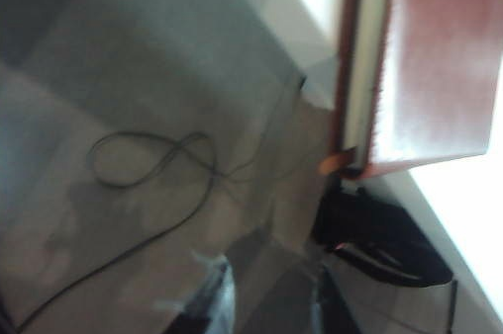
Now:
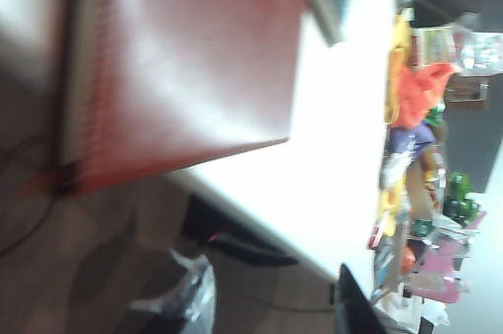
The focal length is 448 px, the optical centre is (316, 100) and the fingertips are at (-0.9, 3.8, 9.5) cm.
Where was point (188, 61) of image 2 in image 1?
[434, 60]
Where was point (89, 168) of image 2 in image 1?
[370, 155]
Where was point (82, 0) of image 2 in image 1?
out of view
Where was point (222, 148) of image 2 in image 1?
[446, 153]
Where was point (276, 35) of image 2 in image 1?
[490, 39]
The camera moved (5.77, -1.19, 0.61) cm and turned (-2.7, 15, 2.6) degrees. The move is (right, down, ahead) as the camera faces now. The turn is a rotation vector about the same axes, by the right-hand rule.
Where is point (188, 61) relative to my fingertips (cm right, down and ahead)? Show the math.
In image 1: (434, 60)
Lens distortion: small
With the camera's turn undone = (434, 60) rotated by (2.7, -15, -2.6) degrees = (312, 38)
Shift in x = 312 - 188 = 124 px
Pixels from centre = 312 - 316 = -4 px
Depth = (focal length * move right - pixels from centre * move ahead) / shift = (448 * 5.77 - (-4) * 0.61) / 124 = (2584.96 - (-2.44)) / 124 = 2587.4 / 124 = 20.9 cm
Right of the camera = (x - centre x) * depth / focal length = (188 - 316) * 20.9 / 448 = -6.0 cm
Down from the camera = (y - centre y) * depth / focal length = (61 - 100) * 20.9 / 448 = -1.8 cm
From the fingertips = (right, down, depth) - fingertips = (-6.0, -1.8, 20.9) - (-0.9, 3.8, 9.5) = (-5.1, -5.6, 11.4) cm
Between the fingers? no
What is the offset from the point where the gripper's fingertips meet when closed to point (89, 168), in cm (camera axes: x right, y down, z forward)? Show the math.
In image 1: (370, 155)
Lens distortion: small
With the camera's turn undone = (370, 155) rotated by (2.7, -15, -2.6) degrees = (254, 134)
Shift in x = 254 - 89 = 165 px
Pixels from centre = 254 - 316 = -62 px
Depth = (focal length * move right - pixels from centre * move ahead) / shift = (448 * 5.77 - (-62) * 0.61) / 165 = (2584.96 - (-37.82)) / 165 = 2622.78 / 165 = 15.9 cm
Right of the camera = (x - centre x) * depth / focal length = (89 - 316) * 15.9 / 448 = -8.1 cm
Down from the camera = (y - centre y) * depth / focal length = (168 - 100) * 15.9 / 448 = 2.4 cm
From the fingertips = (right, down, depth) - fingertips = (-8.1, 2.4, 15.9) - (-0.9, 3.8, 9.5) = (-7.2, -1.4, 6.4) cm
Between the fingers? no
